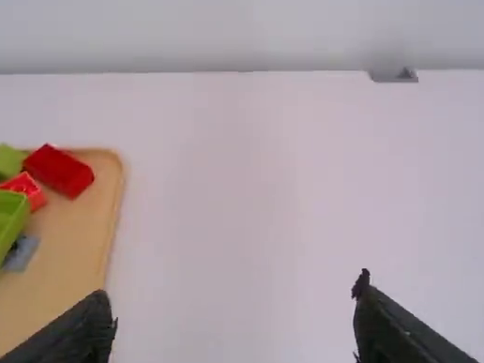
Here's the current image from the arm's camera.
What's the camera depth reading for the red block at <52, 166> (cm)? 35.7 cm
check: width of the red block at <52, 166> < 2 cm? No
Longest side of the red block at <52, 166> — how long (cm)? 6.6 cm
